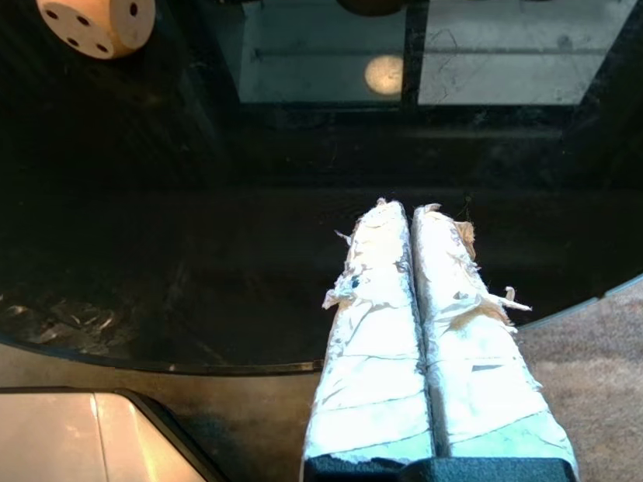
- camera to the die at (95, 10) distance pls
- It's 30.1 centimetres away.
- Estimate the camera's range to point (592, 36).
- The depth is 31.9 centimetres.
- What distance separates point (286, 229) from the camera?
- 28.8 centimetres or so.
